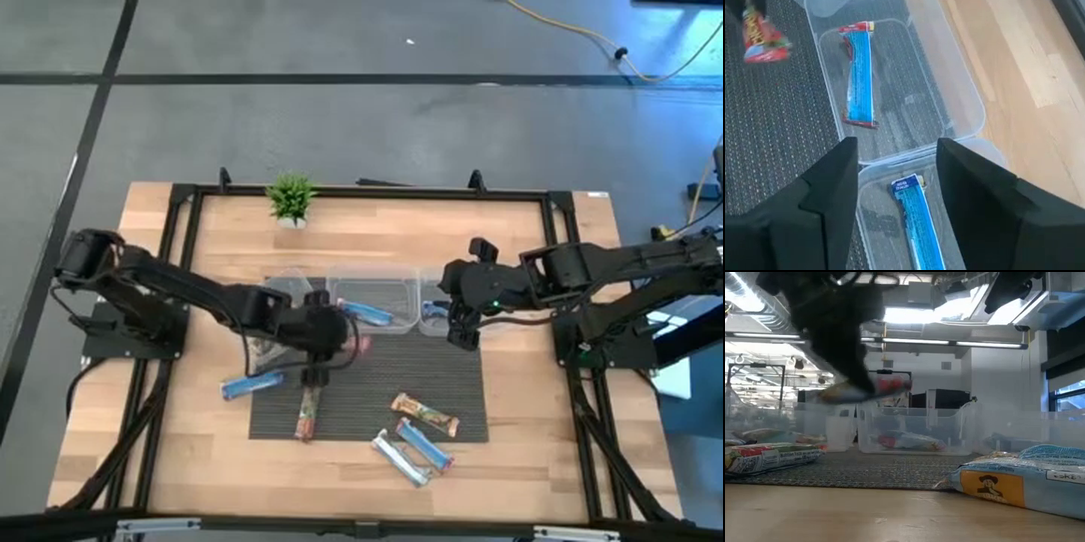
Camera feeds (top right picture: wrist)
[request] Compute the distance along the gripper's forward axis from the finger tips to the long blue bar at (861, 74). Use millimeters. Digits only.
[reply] 244
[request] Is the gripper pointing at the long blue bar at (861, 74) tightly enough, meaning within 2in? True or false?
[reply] true
